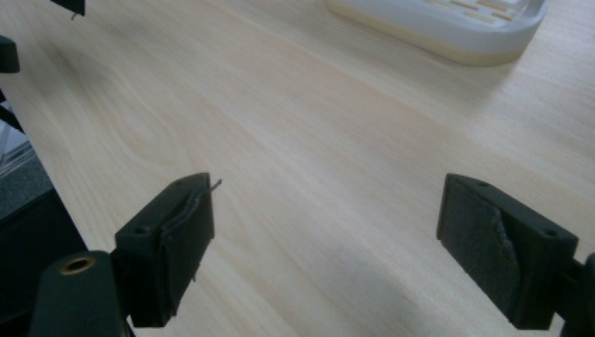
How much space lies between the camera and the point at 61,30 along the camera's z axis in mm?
297

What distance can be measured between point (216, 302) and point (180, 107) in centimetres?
13.6

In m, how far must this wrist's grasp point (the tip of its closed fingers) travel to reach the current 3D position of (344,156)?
0.066

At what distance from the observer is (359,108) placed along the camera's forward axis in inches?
7.60

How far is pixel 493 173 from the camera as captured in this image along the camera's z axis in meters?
0.158

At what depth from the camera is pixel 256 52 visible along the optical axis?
0.782 ft

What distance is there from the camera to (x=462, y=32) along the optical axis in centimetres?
19.3

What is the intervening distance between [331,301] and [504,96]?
0.160 metres

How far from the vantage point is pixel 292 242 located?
15.0cm

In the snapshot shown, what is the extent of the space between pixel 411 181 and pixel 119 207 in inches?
6.47

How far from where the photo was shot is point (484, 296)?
0.128 metres

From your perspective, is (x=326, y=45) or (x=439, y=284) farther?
(x=326, y=45)

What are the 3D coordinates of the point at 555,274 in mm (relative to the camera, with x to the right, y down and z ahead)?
(56, 23, 65)

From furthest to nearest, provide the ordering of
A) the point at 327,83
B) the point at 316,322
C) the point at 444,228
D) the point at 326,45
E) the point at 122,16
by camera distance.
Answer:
the point at 122,16 → the point at 326,45 → the point at 327,83 → the point at 316,322 → the point at 444,228

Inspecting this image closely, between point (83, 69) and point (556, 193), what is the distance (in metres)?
0.339

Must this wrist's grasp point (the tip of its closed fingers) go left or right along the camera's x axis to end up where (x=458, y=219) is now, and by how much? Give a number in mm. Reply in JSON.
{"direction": "right", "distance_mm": 39}

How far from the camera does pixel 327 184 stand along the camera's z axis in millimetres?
166

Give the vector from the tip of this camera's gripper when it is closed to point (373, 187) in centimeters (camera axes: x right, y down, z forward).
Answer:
(3.2, 0.4, 4.9)

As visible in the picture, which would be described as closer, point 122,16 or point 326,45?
point 326,45

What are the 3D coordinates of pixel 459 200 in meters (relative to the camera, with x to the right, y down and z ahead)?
(0.047, 0.009, 0.088)

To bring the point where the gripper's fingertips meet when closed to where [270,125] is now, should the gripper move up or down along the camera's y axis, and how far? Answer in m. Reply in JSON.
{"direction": "up", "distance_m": 0.034}

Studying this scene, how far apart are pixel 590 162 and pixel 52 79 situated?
1.229ft

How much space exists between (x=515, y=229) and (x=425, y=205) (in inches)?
3.30

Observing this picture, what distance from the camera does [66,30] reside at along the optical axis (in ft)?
0.971

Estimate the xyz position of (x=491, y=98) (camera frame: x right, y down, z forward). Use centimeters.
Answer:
(11.9, -4.2, 18.5)

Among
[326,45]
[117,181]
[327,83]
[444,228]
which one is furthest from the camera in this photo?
[326,45]

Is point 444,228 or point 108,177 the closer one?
point 444,228
